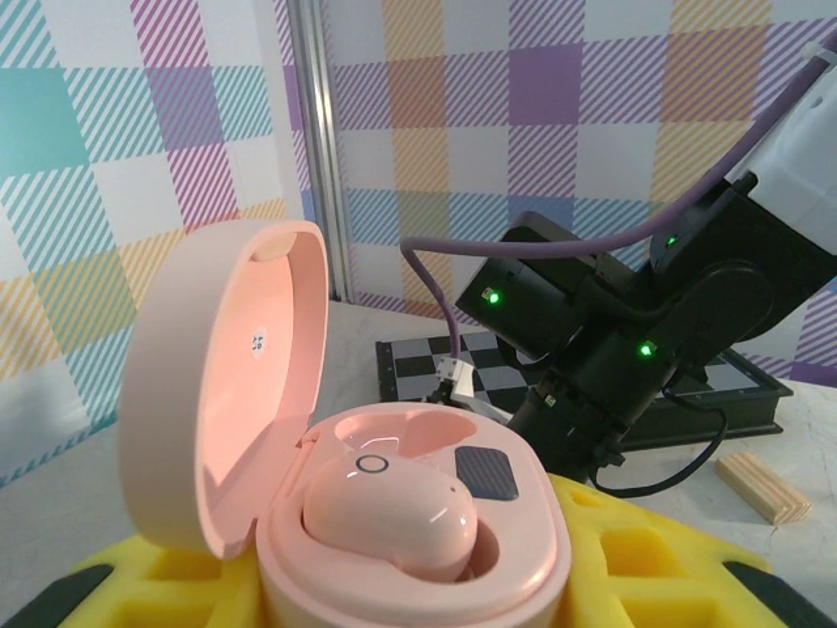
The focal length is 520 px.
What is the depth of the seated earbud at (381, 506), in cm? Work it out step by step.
Real size ~ 2.1 cm
Edges: (312, 481), (475, 540)
Apparent size = sqrt((475 - 312)**2 + (540 - 481)**2) = 173 px
Distance = focal length * real size / apparent size = 520 * 2.1 / 173 = 6.3 cm
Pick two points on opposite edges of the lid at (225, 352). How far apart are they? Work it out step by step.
Real size ~ 3.6 cm
Edges: (187, 547), (252, 222)
Apparent size = sqrt((252 - 187)**2 + (547 - 222)**2) = 331 px
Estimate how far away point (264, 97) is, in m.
0.699
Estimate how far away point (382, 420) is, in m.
0.095
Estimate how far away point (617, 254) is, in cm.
64.2
